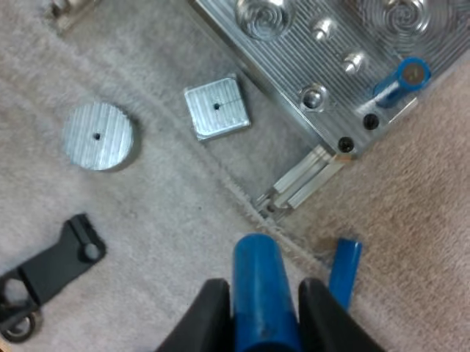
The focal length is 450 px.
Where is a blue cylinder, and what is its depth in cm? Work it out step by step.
Pixel: (348, 251)
Endpoints: (332, 271), (355, 276)
Apparent span = √((355 − 332)² + (276 − 271)²) = 24 px
True span ≈ 1.7 cm
Depth = focal length × true span ÷ apparent span = 450 × 1.7 ÷ 24 = 31.9 cm
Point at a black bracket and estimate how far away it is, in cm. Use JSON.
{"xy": [78, 249], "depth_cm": 33.8}
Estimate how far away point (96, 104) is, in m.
0.325
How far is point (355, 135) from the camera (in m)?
0.294
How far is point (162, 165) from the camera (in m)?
0.351
